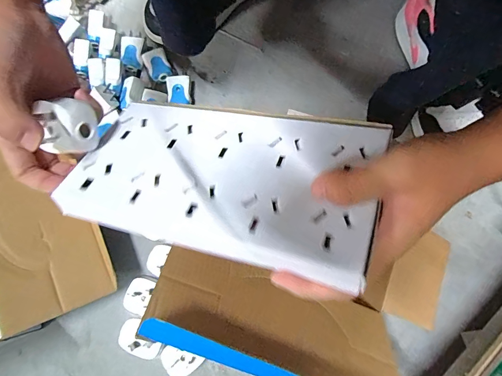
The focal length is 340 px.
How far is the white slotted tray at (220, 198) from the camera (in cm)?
23.1
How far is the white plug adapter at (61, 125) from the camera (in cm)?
24.2
